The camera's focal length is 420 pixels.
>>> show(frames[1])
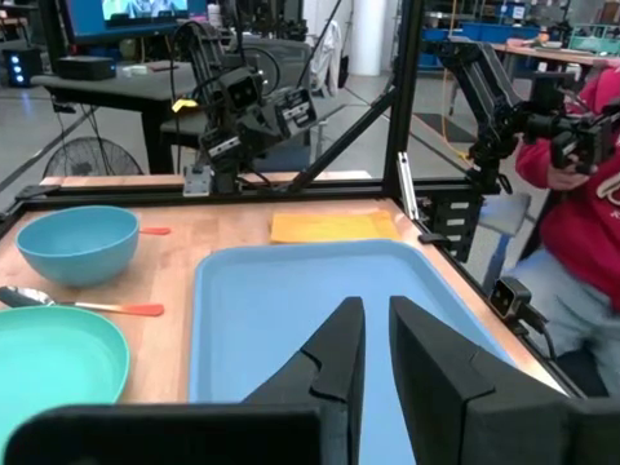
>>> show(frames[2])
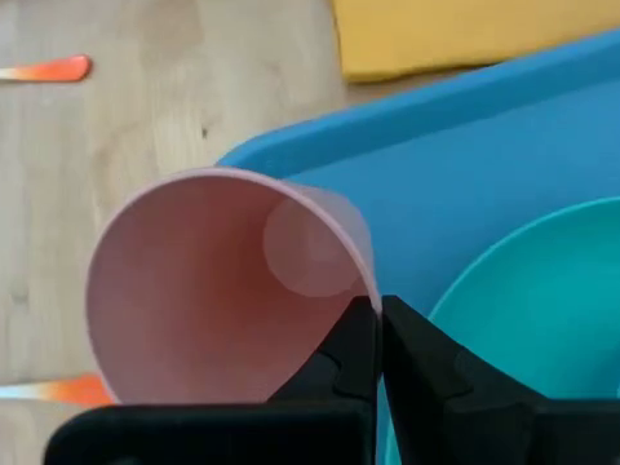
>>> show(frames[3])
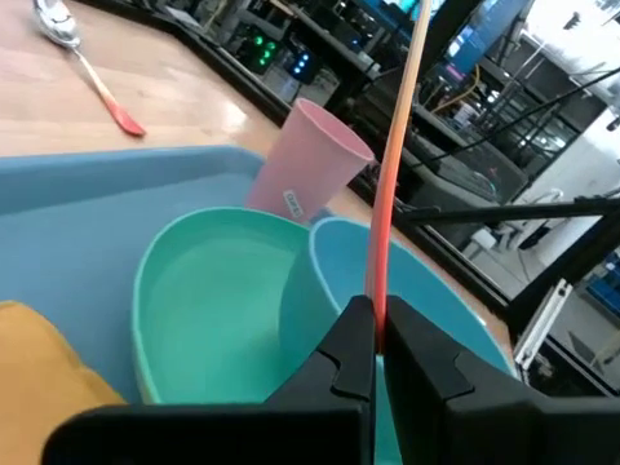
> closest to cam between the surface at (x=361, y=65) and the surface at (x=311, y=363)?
surface at (x=311, y=363)
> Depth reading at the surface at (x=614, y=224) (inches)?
22.3
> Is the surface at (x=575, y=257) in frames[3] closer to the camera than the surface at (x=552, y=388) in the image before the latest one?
no
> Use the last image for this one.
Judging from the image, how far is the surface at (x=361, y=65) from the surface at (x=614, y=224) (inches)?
28.9
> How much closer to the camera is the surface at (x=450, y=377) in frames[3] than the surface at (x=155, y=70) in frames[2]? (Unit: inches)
9.3
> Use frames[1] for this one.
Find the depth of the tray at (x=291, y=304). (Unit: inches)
22.9
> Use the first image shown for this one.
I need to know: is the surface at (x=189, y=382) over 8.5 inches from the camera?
yes
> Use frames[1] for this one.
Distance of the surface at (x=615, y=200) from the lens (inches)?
26.5
